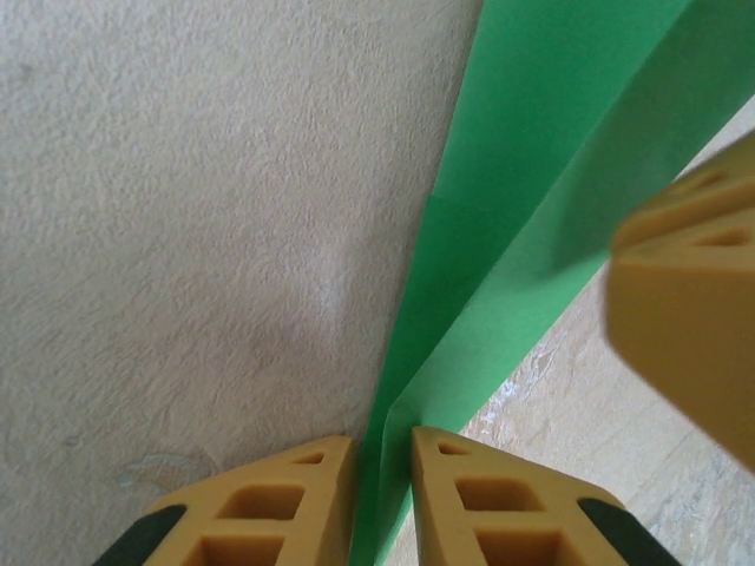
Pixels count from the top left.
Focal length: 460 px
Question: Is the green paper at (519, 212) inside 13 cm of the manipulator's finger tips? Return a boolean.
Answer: True

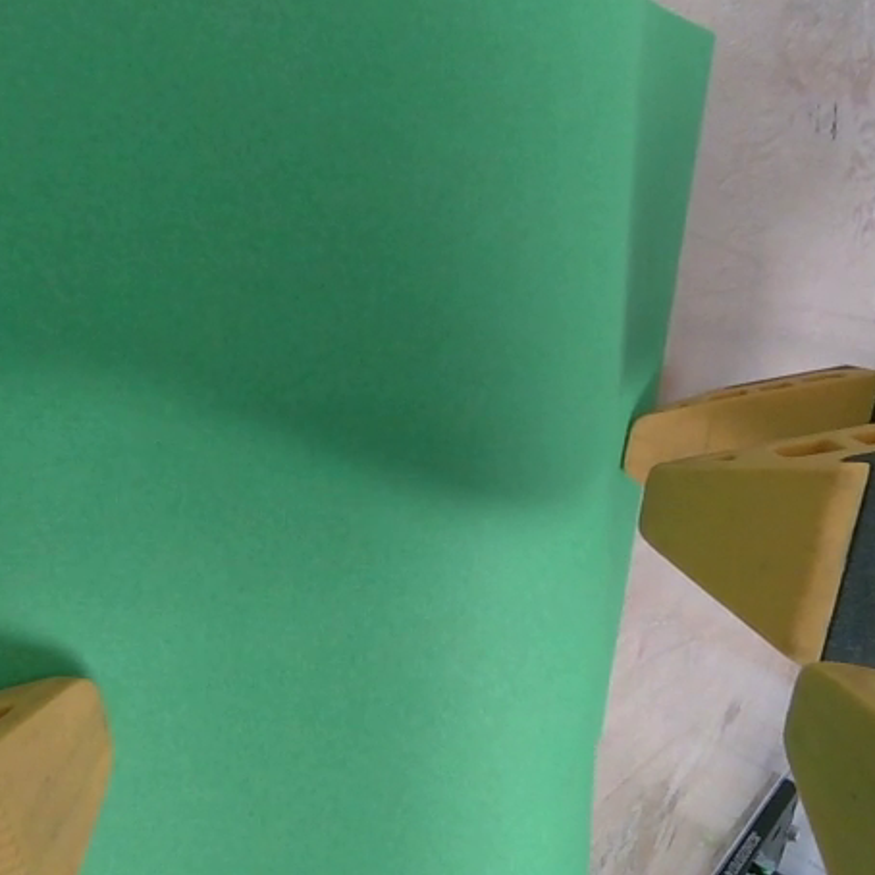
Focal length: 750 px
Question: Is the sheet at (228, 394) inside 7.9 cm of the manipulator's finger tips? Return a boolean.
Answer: True

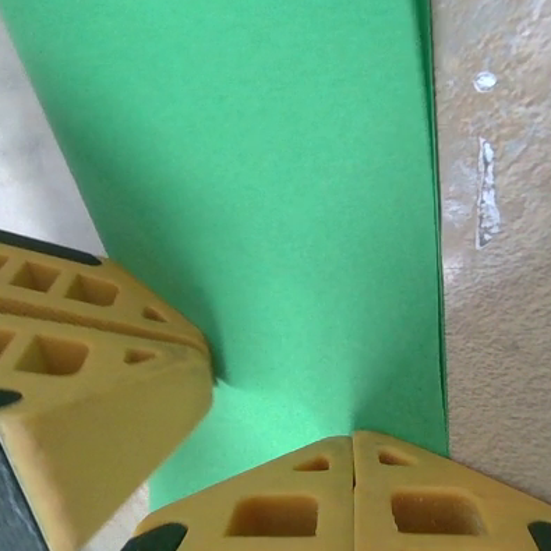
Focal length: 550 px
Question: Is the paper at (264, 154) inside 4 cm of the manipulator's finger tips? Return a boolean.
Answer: False

